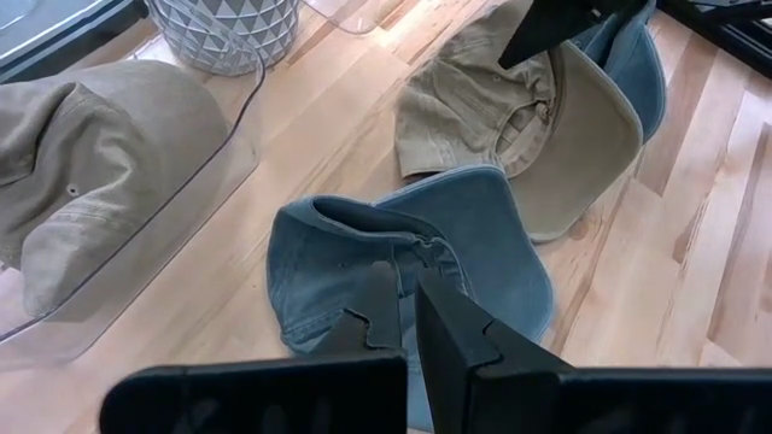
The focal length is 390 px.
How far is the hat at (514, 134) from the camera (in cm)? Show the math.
Real span: about 22.6 cm
Opposite edges: (434, 56), (588, 206)
Span in the image = sqrt((588 - 434)^2 + (206 - 56)^2) = 215 px
Distance = focal length * real span / span in the image = 390 * 22.6 / 215 = 41.0 cm
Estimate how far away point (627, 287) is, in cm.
39.6
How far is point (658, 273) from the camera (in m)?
0.411
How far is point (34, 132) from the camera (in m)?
0.227
